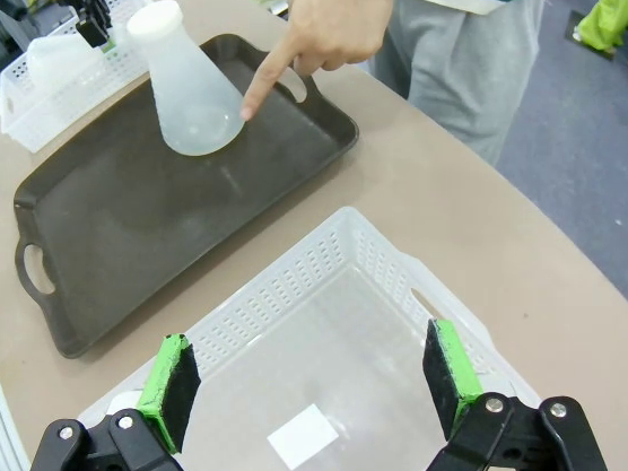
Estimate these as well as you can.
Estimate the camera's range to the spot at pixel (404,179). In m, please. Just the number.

0.413

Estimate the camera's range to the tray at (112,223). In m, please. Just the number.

0.438

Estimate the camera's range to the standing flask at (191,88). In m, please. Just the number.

0.386

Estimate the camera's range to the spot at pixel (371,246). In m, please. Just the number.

0.322

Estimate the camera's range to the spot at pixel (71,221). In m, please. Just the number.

0.449

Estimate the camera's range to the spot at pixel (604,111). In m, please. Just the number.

1.434

